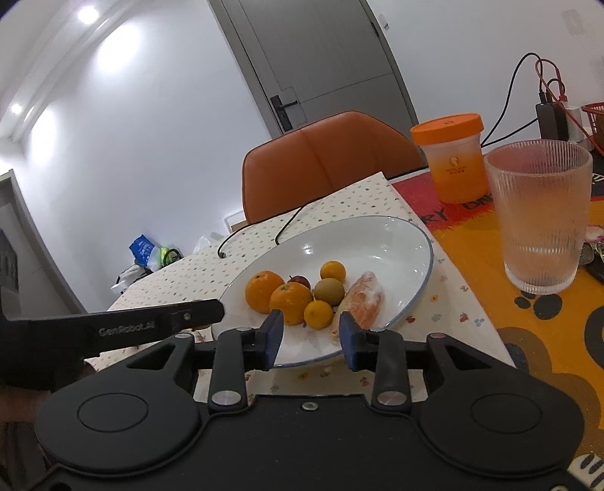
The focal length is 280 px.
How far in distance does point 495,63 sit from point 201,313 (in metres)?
0.957

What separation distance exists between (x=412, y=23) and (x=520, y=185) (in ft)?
4.231

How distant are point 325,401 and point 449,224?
0.297 metres

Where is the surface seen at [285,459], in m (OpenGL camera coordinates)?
(-0.004, -0.037, -0.040)

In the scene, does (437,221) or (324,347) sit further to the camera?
(437,221)

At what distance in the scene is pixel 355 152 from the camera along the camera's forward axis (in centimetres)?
69.8

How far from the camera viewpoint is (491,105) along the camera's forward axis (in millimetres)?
721

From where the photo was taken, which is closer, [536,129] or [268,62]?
[536,129]

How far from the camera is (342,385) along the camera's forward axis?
0.174 metres

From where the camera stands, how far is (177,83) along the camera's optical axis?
1.441 metres

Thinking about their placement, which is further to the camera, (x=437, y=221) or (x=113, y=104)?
(x=113, y=104)

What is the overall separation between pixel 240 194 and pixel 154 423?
1818mm

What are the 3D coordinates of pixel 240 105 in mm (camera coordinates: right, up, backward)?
(-425, 880, -1519)

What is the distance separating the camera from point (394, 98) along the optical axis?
4.800 feet

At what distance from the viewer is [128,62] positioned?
4.386 ft

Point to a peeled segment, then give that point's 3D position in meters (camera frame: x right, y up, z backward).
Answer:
[366,300], at (0.041, -0.037, -0.205)

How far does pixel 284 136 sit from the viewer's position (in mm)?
721

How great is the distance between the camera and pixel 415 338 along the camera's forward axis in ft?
0.601
